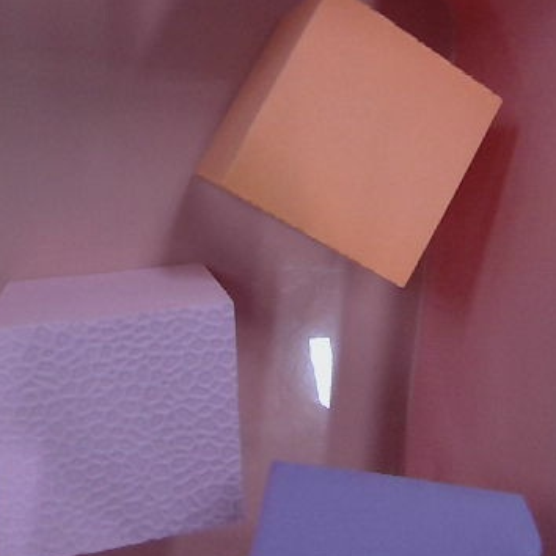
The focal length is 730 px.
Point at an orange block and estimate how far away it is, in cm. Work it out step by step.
Pixel: (351, 134)
Opposite edges: (300, 228), (407, 33)
Apparent size = sqrt((407 - 300)^2 + (228 - 33)^2) = 222 px
Actual size: about 6.2 cm
Depth = focal length * actual size / apparent size = 730 * 6.2 / 222 = 20.4 cm
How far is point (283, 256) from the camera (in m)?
0.259
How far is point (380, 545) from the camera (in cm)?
14.3
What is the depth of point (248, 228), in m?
0.255
